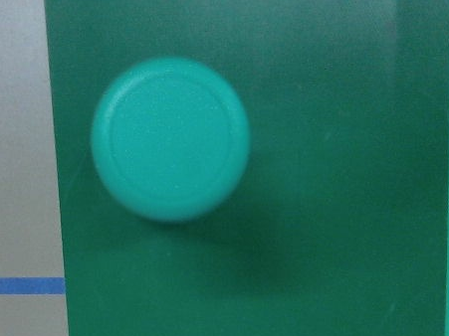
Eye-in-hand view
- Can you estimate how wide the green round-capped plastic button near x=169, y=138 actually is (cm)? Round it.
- 5 centimeters
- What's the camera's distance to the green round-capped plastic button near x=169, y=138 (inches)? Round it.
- 6 inches
